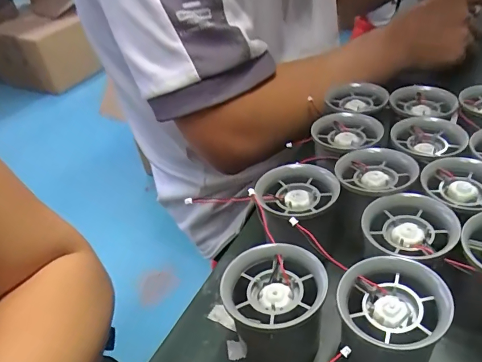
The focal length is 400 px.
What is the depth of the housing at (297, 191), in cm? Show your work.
Edge pixels: (254, 191), (340, 188)
Actual size ≈ 5.8 cm
Apparent size = sqrt((340 - 254)^2 + (191 - 188)^2) = 86 px
Distance = focal length * actual size / apparent size = 400 * 5.8 / 86 = 27.0 cm
